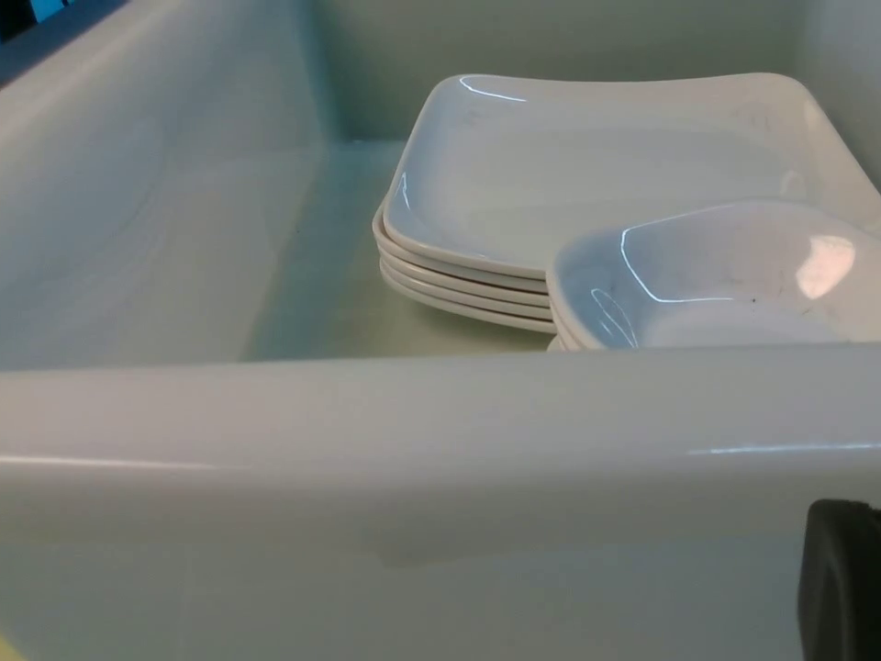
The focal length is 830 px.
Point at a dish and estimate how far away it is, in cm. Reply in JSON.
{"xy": [544, 162], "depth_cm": 47.0}
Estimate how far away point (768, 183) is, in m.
0.447
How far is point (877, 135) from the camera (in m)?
0.472
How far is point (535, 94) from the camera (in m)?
0.522
